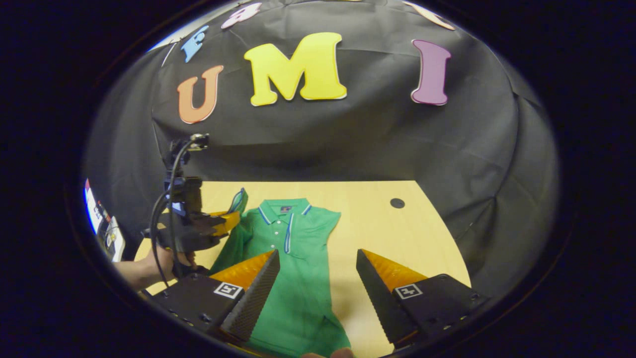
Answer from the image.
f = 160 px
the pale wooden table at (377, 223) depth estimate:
42.2cm.
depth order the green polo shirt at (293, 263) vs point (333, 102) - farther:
Point (333, 102).
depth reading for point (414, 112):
41.3cm.
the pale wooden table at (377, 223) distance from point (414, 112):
42.8cm.
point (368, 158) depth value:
57.2cm.
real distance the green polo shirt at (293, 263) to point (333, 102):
52.6cm.
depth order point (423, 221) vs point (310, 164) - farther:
Point (310, 164).
